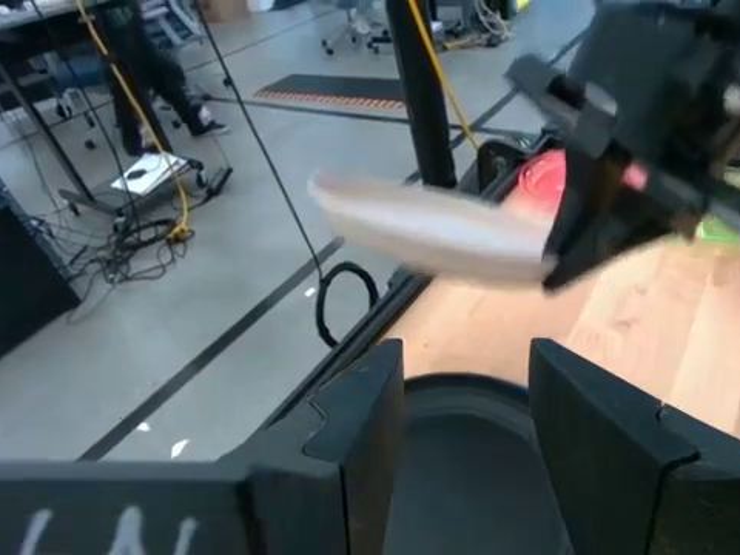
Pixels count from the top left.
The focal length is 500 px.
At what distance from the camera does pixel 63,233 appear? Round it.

That's 262 centimetres.

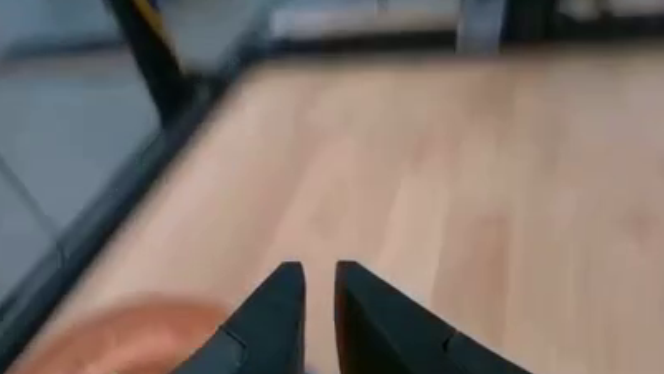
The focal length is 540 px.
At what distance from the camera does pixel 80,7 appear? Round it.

That's 430 centimetres.

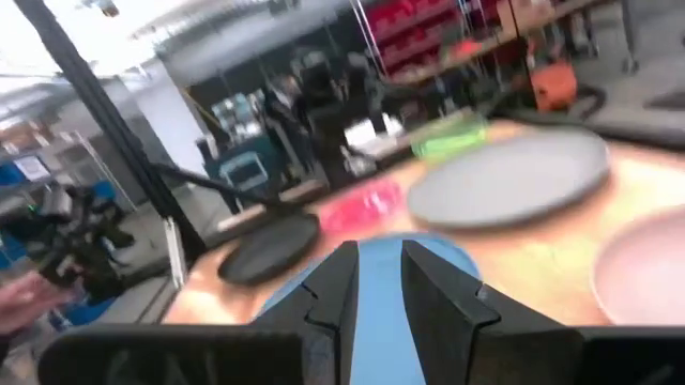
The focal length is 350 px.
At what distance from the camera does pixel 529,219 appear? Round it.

That's 38 centimetres.

